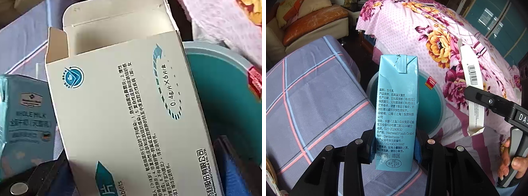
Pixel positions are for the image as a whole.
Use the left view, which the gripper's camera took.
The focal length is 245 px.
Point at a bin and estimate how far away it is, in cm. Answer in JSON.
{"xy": [236, 105], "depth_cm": 36.3}
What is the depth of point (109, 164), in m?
0.10
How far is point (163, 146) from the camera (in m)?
0.10
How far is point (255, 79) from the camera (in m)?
0.26
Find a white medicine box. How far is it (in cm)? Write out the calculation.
Position in the image: (137, 141)
Edge pixels: (63, 148), (204, 118)
Size in pixels = sqrt((204 - 63)^2 + (148 - 118)^2) = 144 px
Real size: about 6.1 cm
Distance from the camera = focal length * real size / size in pixels = 245 * 6.1 / 144 = 10.4 cm
